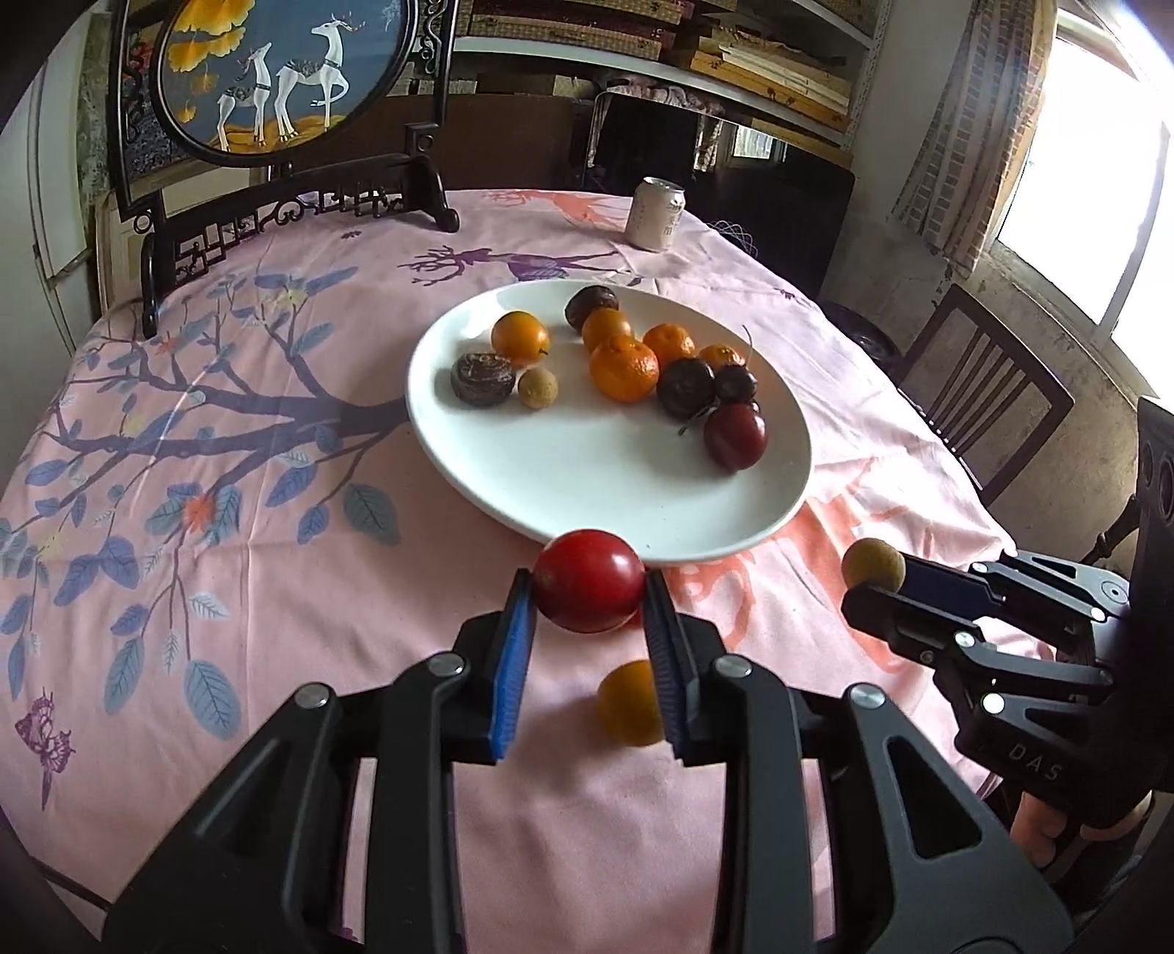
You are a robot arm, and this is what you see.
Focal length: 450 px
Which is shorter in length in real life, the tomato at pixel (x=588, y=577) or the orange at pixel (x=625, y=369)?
the tomato
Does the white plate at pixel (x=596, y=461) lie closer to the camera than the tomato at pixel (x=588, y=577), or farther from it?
farther
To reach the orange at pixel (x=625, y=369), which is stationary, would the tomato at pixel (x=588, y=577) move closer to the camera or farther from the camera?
farther
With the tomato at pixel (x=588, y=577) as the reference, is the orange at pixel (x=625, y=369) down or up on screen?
up
